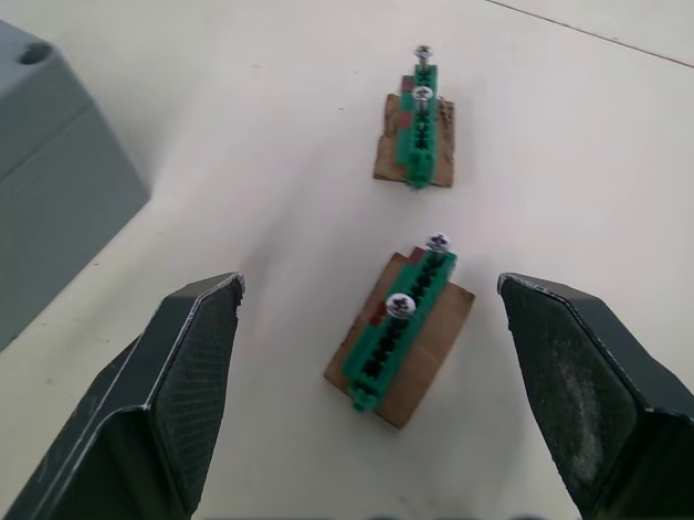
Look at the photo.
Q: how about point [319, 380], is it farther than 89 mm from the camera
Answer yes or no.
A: Yes.
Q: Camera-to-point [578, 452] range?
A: 70 mm.
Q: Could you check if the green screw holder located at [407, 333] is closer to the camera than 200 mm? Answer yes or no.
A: Yes.
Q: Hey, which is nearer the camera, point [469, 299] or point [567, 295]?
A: Point [567, 295].
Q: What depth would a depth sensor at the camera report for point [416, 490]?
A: 108 mm.
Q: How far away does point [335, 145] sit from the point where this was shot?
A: 162 mm.
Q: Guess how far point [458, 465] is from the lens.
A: 110 mm.
